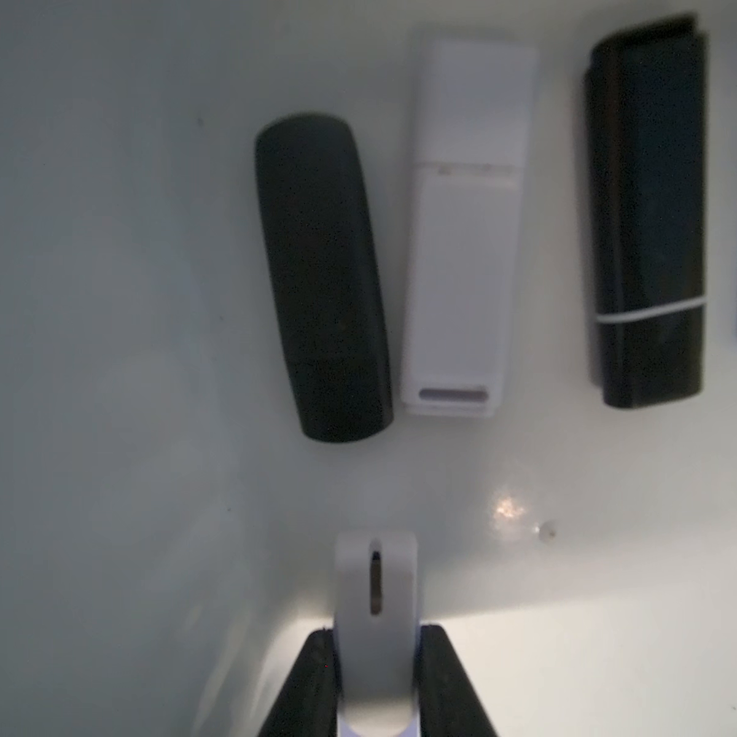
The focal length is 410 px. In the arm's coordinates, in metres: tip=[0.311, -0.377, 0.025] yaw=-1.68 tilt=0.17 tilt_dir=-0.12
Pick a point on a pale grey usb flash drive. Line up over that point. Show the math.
Pale grey usb flash drive: at (374, 592)
Going straight down, the gripper lands at: (381, 617)
Error right in the picture: about -0.002 m
Error up in the picture: about 0.015 m
Picture right, in the arm's axes = (cos(yaw), sin(yaw)) = (cos(-1.68), sin(-1.68)) = (-0.109, -0.994)
Picture up, in the arm's axes = (-sin(yaw), cos(yaw)) = (0.994, -0.109)
Move = error right * picture right + error up * picture up = -0.002 * (-0.109, -0.994) + 0.015 * (0.994, -0.109) = (0.015, 0.000) m
New position = tip + move = (0.311, -0.377) + (0.015, 0.000) = (0.326, -0.377) m
Length of the move = sqrt(0.015^2 + 0.000^2) = 0.015 m
Lined up to begin with (within 0.02 m)? 0.015 < 0.02, so yes
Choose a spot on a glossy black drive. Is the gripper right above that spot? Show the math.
Glossy black drive: at (647, 218)
Going straight down, the gripper lands at: (381, 617)
Error right in the picture: about 0.046 m
Error up in the picture: about 0.080 m
Picture right, in the arm's axes = (cos(yaw), sin(yaw)) = (cos(-1.68), sin(-1.68)) = (-0.109, -0.994)
Picture up, in the arm's axes = (-sin(yaw), cos(yaw)) = (0.994, -0.109)
Move = error right * picture right + error up * picture up = 0.046 * (-0.109, -0.994) + 0.080 * (0.994, -0.109) = (0.075, -0.054) m
New position = tip + move = (0.311, -0.377) + (0.075, -0.054) = (0.386, -0.431) m
Length of the move = sqrt(0.075^2 + (-0.054)^2) = 0.092 m
Lined up (within 0.02 m)? 0.092 >= 0.02, so no
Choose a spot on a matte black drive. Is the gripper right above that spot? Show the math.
Matte black drive: at (322, 280)
Going straight down, the gripper lands at: (381, 617)
Error right in the picture: about -0.011 m
Error up in the picture: about 0.070 m
Picture right, in the arm's axes = (cos(yaw), sin(yaw)) = (cos(-1.68), sin(-1.68)) = (-0.109, -0.994)
Picture up, in the arm's axes = (-sin(yaw), cos(yaw)) = (0.994, -0.109)
Move = error right * picture right + error up * picture up = -0.011 * (-0.109, -0.994) + 0.070 * (0.994, -0.109) = (0.071, 0.003) m
New position = tip + move = (0.311, -0.377) + (0.071, 0.003) = (0.382, -0.374) m
Length of the move = sqrt(0.071^2 + 0.003^2) = 0.071 m
Lined up (within 0.02 m)? 0.071 >= 0.02, so no
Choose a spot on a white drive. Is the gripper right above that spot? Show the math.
White drive: at (460, 230)
Going straight down, the gripper lands at: (381, 617)
Error right in the picture: about 0.014 m
Error up in the picture: about 0.078 m
Picture right, in the arm's axes = (cos(yaw), sin(yaw)) = (cos(-1.68), sin(-1.68)) = (-0.109, -0.994)
Picture up, in the arm's axes = (-sin(yaw), cos(yaw)) = (0.994, -0.109)
Move = error right * picture right + error up * picture up = 0.014 * (-0.109, -0.994) + 0.078 * (0.994, -0.109) = (0.076, -0.022) m
New position = tip + move = (0.311, -0.377) + (0.076, -0.022) = (0.387, -0.399) m
Length of the move = sqrt(0.076^2 + (-0.022)^2) = 0.079 m
Lined up (within 0.02 m)? 0.079 >= 0.02, so no
